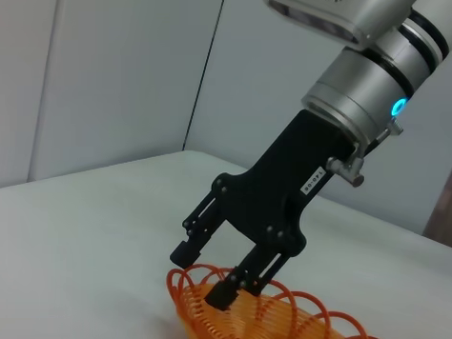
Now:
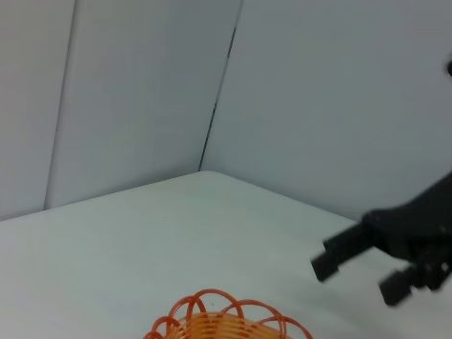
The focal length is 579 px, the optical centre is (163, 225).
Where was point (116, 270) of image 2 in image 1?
[98, 241]
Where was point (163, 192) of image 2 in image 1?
[146, 170]
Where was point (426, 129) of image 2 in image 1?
[405, 113]
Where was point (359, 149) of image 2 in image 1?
hidden
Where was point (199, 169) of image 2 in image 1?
[183, 148]
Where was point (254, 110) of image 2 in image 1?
[238, 91]
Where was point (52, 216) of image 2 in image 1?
[36, 188]
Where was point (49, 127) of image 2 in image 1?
[33, 99]
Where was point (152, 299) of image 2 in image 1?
[132, 268]
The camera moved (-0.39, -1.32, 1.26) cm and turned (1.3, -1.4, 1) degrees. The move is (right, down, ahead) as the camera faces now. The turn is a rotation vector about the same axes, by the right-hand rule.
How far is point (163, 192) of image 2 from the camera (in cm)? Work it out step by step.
Match in image 1: (146, 170)
Lens distortion: small
Corrected for the turn = (146, 170) rotated by (-1.3, 1.4, -1) degrees = (159, 183)
Disparity in y = 183 - 192 = -9 px, too small to triangulate
Depth by eye ≈ 76.6 cm
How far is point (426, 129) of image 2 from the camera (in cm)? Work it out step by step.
Match in image 1: (405, 113)
Lens distortion: small
Corrected for the turn = (405, 113) rotated by (-1.3, 1.4, -1) degrees = (419, 121)
Disparity in y = 121 - 129 = -8 px, too small to triangulate
Depth by eye ≈ 77.1 cm
